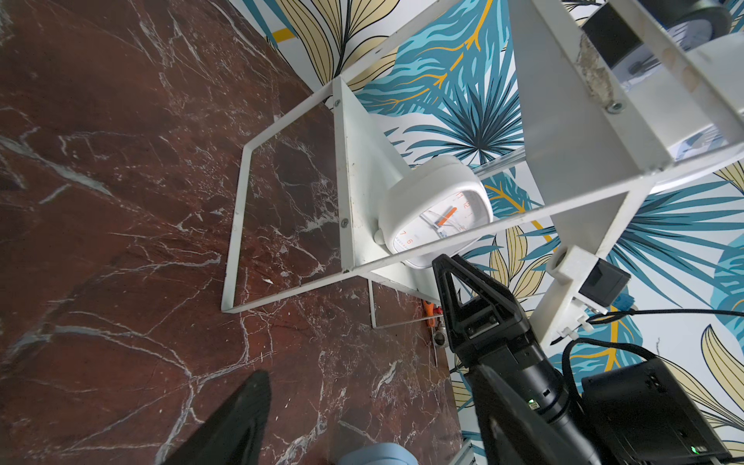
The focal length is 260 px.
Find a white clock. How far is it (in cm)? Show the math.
Pixel: (438, 204)
Opposite edges: (379, 218), (481, 183)
Size in the image = √((481 - 379)² + (218 - 183)²) = 108 px
Actual size ≈ 8.4 cm
Depth = focal length × actual size / size in the image = 260 × 8.4 / 108 = 20.2 cm
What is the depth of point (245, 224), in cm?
31.3
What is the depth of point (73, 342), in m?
0.172
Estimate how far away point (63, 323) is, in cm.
17.1
